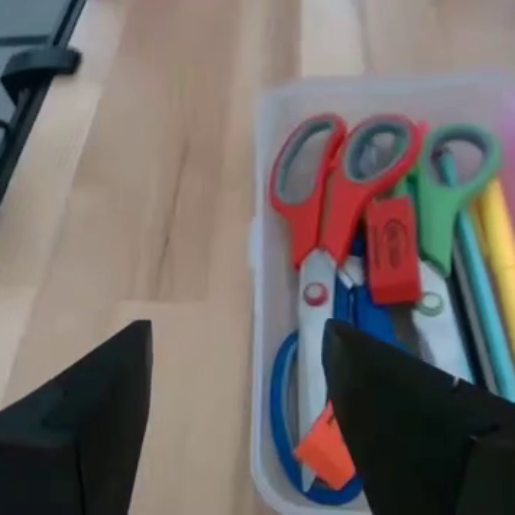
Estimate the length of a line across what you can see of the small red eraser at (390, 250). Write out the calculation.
Actual size ≈ 2.1 cm
Endpoints: (366, 252), (416, 249)
Apparent size = sqrt((416 - 366)^2 + (252 - 249)^2) = 50 px
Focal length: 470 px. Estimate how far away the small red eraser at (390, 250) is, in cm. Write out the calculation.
Depth = focal length * actual size / apparent size = 470 * 2.1 / 50 = 19.7 cm
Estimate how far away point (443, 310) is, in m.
0.196
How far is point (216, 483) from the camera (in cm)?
19.2
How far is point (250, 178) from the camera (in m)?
0.274
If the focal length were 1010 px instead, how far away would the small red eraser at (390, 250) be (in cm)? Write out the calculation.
Depth = focal length * actual size / apparent size = 1010 * 2.1 / 50 = 42.4 cm
